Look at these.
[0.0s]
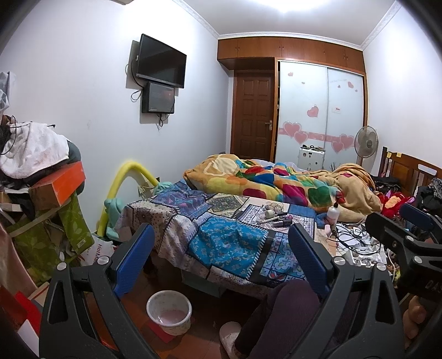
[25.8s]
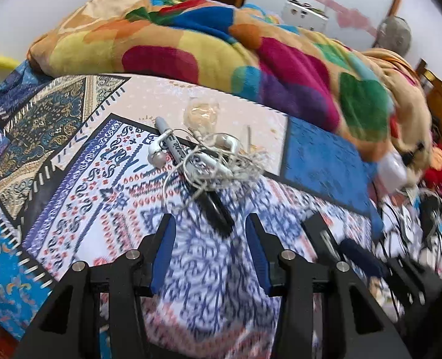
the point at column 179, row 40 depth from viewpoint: 241 mm
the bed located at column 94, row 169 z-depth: 144 mm
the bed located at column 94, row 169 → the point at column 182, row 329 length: 151 mm
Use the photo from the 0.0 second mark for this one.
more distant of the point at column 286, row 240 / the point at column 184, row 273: the point at column 184, row 273
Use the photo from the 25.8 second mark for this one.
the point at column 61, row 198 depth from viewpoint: 123 mm
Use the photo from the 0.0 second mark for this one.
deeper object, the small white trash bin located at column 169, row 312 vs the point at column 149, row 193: the point at column 149, row 193
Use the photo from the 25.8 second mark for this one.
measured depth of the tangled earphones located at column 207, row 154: 164 mm
